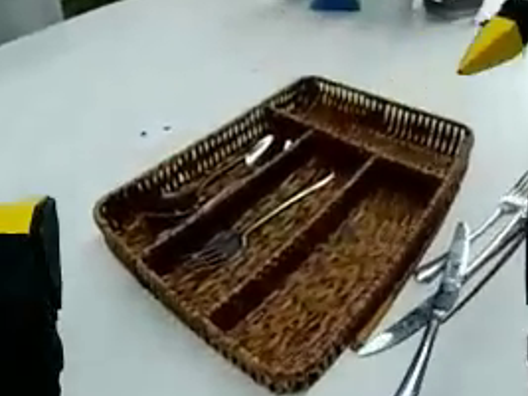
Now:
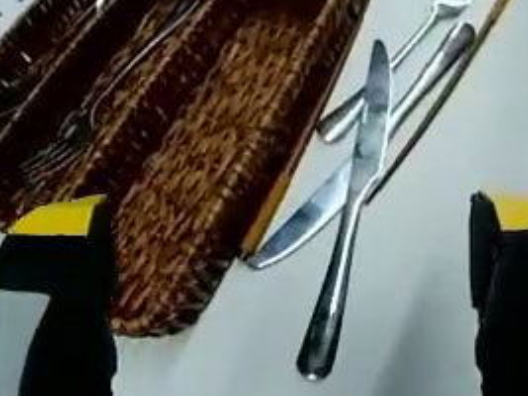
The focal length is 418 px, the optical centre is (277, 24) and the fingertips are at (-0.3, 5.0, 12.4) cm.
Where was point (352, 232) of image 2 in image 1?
[431, 339]
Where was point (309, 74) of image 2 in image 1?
[415, 238]
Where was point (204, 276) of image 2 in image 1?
[324, 356]
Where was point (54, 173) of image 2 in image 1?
[202, 270]
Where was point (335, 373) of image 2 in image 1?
out of view
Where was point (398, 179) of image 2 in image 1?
[465, 311]
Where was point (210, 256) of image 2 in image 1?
[330, 345]
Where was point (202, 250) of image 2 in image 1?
[325, 340]
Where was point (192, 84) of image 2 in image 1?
[328, 231]
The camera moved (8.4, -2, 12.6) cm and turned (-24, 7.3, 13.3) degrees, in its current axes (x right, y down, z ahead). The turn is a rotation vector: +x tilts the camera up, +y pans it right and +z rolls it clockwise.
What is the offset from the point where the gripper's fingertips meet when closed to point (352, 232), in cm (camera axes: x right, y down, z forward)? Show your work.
In image 1: (431, 339)
Lens distortion: too large to triangulate
Estimated depth ≈ 21.3 cm
Right of the camera ≈ 4.2 cm
Down from the camera ≈ 11.7 cm
Offset = (right, down, depth) - fingertips = (4.2, 11.7, 21.3) - (-0.3, 5.0, 12.4) = (4.5, 6.7, 8.9) cm
If I closed now, would that point be between the fingertips? no
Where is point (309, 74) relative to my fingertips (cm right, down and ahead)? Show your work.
In image 1: (415, 238)
Lens distortion: too large to triangulate
Estimated depth ≈ 25.4 cm
Right of the camera = (x - centre x) · depth / focal length = (309 - 277) · 25.4 / 418 = 1.9 cm
Down from the camera = (y - centre y) · depth / focal length = (74 - 24) · 25.4 / 418 = 3.0 cm
Offset = (right, down, depth) - fingertips = (1.9, 3.0, 25.4) - (-0.3, 5.0, 12.4) = (2.2, -2.0, 13.0) cm
If I closed now, would that point be between the fingertips? no
